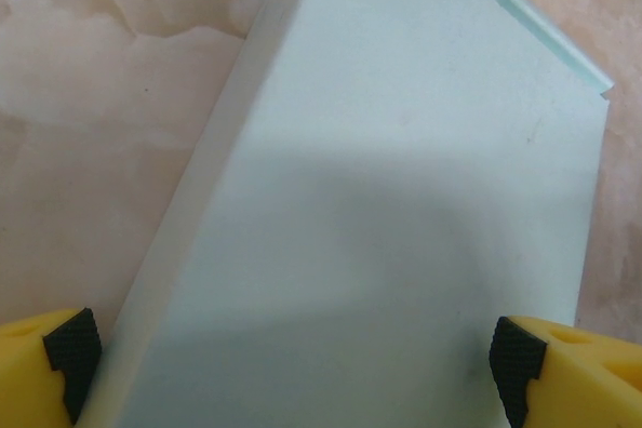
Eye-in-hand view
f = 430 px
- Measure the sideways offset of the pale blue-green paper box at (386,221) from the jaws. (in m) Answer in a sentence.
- The horizontal offset in the image from the tool tip to the pale blue-green paper box at (386,221) is 0.018 metres right.
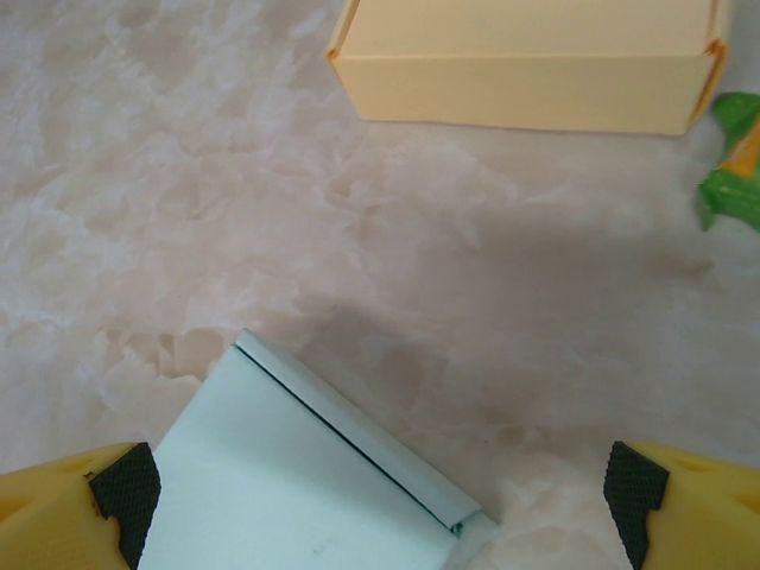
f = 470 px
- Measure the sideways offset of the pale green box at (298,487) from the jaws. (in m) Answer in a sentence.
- The horizontal offset in the image from the tool tip to the pale green box at (298,487) is 0.026 metres left.
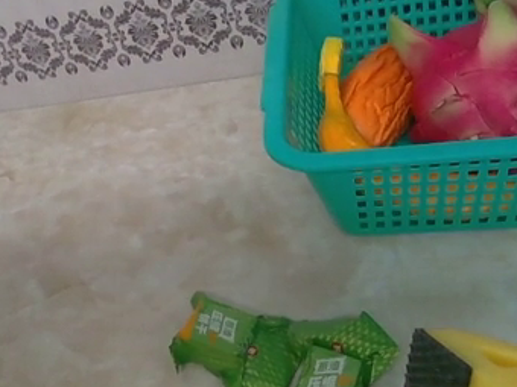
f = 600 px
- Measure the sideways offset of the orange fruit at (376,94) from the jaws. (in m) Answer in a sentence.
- The horizontal offset in the image from the tool tip to the orange fruit at (376,94) is 0.145 metres right.
